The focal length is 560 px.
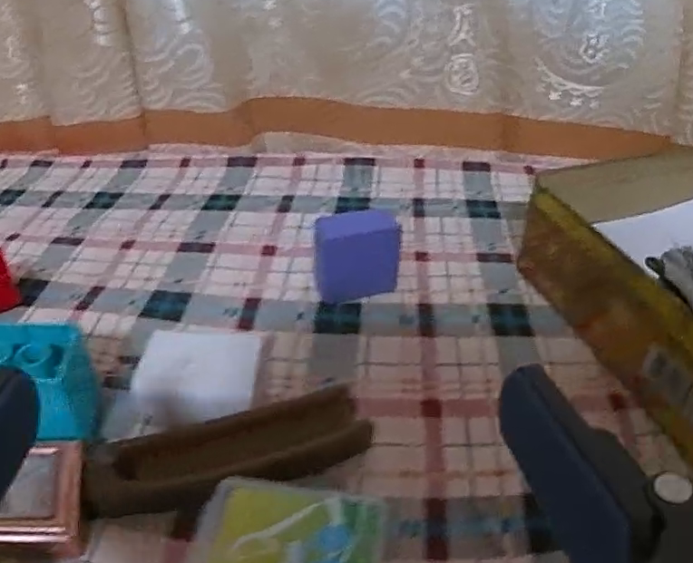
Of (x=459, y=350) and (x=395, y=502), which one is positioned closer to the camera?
(x=395, y=502)

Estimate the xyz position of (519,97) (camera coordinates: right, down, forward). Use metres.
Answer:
(0.136, -0.136, 0.396)

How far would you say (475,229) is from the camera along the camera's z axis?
331 mm

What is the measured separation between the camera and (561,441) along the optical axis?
87mm

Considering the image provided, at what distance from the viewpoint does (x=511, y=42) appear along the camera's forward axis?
370 mm

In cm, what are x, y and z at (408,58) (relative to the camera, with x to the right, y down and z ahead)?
(4.8, -15.7, 37.2)

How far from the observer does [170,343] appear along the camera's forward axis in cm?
21.3

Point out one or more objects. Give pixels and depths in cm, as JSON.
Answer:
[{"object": "white block", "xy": [201, 372], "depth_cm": 20.2}, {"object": "pink-framed tile", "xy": [40, 498], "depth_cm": 15.3}, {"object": "gold tin", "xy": [639, 354], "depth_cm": 21.4}, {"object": "purple cube", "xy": [355, 253], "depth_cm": 26.0}, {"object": "blue brick", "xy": [70, 385], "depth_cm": 17.3}]

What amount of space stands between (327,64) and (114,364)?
0.272 meters

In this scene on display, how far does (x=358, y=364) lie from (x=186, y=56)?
0.260m

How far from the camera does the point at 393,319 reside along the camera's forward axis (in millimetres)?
263

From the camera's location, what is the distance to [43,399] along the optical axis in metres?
0.167

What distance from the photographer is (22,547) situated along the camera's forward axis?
0.143 metres

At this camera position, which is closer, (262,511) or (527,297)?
(262,511)

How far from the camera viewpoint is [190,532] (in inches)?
6.60

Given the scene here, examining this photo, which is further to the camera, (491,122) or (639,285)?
(491,122)

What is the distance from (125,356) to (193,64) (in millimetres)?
234

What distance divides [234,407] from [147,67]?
0.942 feet
